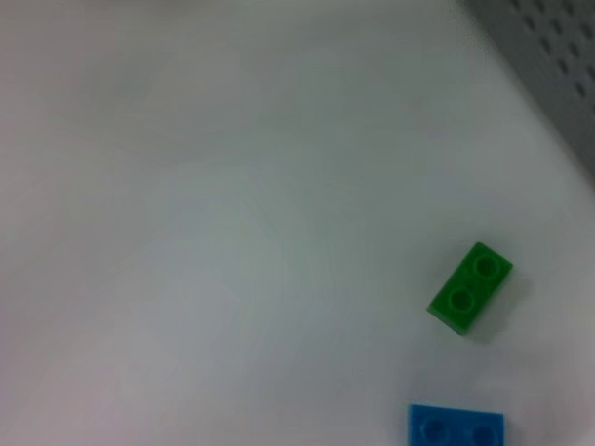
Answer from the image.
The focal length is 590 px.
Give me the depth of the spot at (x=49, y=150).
Looks like 252 mm.

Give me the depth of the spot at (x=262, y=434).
Looks like 214 mm.

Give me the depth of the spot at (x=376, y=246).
Looks like 231 mm.

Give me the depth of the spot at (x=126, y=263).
Looks like 236 mm.

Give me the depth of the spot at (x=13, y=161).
Looks like 252 mm.

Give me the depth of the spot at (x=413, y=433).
Looks like 202 mm.

